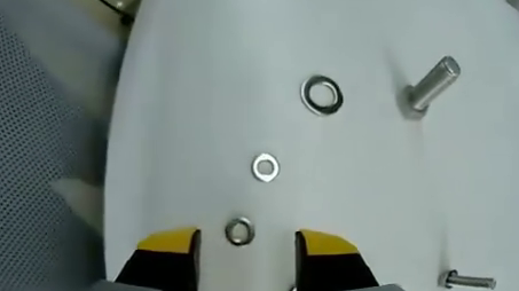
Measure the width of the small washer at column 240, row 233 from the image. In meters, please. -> 0.019 m
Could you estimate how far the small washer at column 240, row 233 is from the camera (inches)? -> 5.8 in
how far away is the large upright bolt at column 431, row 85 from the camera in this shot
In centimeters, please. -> 14.1 cm
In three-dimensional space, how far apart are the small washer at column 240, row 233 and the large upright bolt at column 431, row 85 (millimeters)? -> 177 mm
